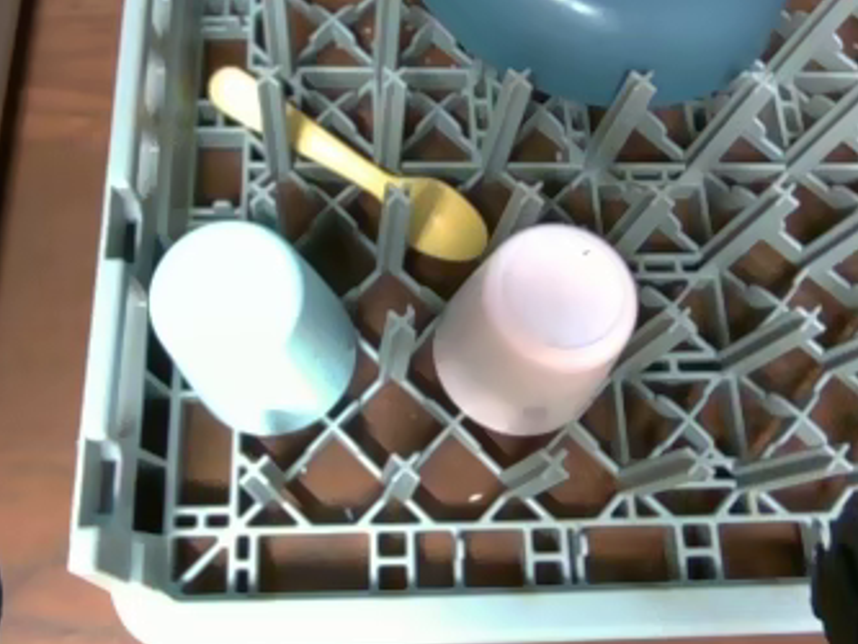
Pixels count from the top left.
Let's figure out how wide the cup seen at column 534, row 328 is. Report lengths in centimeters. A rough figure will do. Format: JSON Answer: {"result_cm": 6}
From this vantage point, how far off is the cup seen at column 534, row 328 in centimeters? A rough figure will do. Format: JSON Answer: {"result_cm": 29}
